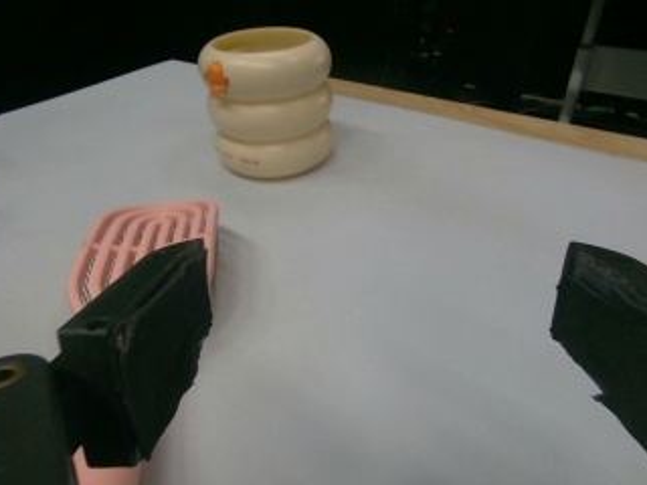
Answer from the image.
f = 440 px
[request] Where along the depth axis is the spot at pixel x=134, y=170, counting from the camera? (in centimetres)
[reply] 39.0 centimetres
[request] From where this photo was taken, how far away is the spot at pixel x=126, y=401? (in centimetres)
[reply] 6.5 centimetres
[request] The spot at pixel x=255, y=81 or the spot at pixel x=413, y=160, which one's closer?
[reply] the spot at pixel x=255, y=81
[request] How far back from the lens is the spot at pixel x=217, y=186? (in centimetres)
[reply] 35.9 centimetres
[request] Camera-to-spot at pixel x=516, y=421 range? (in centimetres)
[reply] 18.7 centimetres
